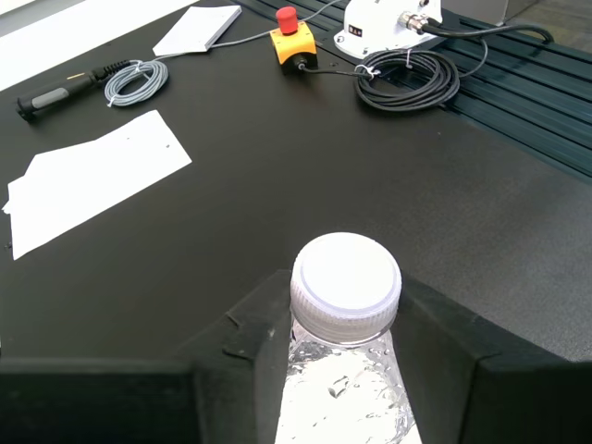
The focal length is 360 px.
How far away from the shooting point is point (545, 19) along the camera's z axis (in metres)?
2.264

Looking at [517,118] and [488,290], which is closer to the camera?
[488,290]

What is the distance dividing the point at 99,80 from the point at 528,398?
1.014 meters

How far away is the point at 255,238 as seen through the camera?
475 mm

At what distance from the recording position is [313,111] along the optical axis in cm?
62.7

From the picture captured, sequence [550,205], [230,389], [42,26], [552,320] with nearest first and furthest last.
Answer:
[230,389], [552,320], [550,205], [42,26]

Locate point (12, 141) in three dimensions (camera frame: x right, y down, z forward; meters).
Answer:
(-0.635, -0.178, 0.775)

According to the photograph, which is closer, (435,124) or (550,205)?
(550,205)

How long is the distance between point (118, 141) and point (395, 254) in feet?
1.864

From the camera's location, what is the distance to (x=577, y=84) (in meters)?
0.552

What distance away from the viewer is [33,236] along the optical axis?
56.3 cm

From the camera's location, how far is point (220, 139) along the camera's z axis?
2.065 ft

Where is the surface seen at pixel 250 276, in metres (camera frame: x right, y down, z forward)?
(-0.067, 0.065, 0.440)

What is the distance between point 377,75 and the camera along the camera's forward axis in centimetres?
64.9

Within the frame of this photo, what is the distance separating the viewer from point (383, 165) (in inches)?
20.23

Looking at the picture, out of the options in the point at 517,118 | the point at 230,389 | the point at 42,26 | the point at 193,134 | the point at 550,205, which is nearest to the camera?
the point at 230,389

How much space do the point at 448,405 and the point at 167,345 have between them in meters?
0.395

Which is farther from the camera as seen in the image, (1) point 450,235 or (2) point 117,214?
(2) point 117,214

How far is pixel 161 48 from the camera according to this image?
89.5 centimetres

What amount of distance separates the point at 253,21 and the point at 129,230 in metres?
0.676

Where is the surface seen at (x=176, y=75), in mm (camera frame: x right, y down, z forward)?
(-294, -335, 816)

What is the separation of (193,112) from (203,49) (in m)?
0.244

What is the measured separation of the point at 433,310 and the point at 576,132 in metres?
0.558
